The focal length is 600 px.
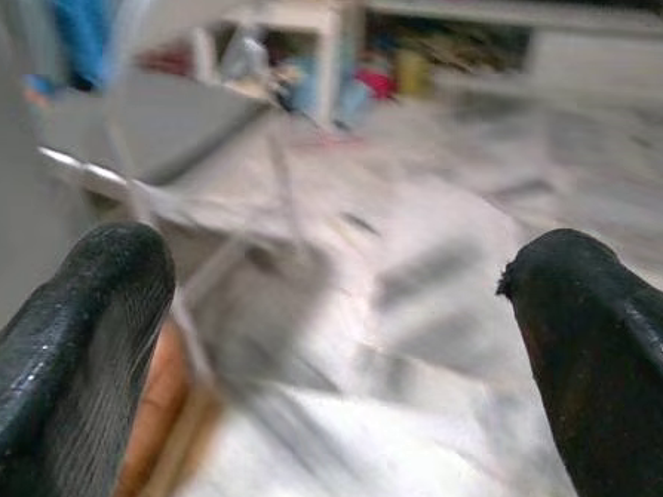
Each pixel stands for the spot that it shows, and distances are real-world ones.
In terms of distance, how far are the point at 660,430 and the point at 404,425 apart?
1.021 meters

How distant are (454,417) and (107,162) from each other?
0.714 meters

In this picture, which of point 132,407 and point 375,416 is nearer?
point 132,407

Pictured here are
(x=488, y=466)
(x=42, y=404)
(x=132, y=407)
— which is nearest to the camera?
(x=42, y=404)

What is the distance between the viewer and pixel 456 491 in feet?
3.126

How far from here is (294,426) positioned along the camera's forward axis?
102.8 centimetres

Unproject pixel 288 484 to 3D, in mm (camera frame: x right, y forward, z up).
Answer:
(-68, 945, -369)

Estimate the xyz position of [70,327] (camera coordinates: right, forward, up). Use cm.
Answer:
(-3.0, 6.6, -0.9)

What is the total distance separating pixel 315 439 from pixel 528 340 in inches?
37.74

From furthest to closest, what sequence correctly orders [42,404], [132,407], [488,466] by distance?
[488,466] → [132,407] → [42,404]

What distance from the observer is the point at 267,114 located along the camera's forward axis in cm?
109.5

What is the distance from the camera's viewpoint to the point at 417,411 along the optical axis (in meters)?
1.069

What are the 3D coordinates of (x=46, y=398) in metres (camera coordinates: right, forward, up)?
(-0.029, 0.059, -0.015)

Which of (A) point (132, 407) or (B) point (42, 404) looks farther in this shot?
(A) point (132, 407)

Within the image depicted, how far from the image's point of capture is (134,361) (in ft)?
0.277

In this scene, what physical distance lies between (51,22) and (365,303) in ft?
2.641

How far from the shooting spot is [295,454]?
0.987 metres

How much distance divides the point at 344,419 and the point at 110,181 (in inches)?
21.92

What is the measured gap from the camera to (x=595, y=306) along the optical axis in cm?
7.9

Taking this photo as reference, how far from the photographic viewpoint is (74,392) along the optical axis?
0.063 m

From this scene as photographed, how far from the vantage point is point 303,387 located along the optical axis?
1095mm

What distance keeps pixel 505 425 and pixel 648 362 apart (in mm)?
1064
